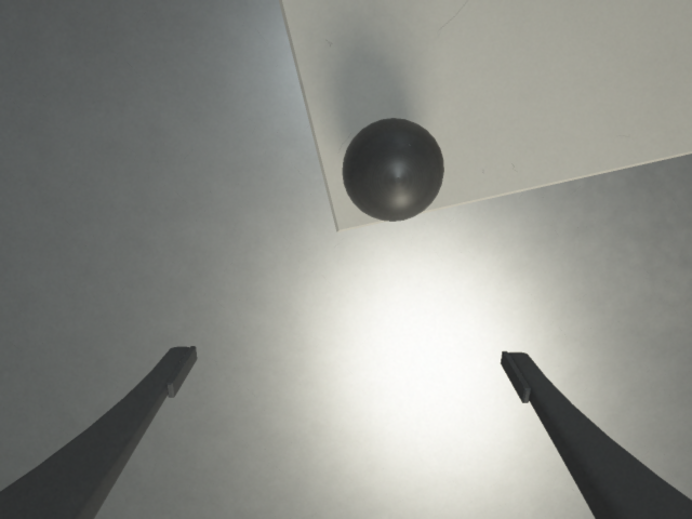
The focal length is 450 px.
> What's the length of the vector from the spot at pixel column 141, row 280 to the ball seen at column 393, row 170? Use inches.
34.8
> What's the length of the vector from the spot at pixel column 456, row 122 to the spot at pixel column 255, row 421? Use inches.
39.3
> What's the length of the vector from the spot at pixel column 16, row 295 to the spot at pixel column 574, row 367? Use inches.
49.5
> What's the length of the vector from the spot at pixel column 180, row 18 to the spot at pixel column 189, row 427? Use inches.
35.2
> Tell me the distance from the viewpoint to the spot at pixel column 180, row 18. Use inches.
31.5
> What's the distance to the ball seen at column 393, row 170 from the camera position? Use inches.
8.9
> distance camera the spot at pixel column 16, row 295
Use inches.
38.9
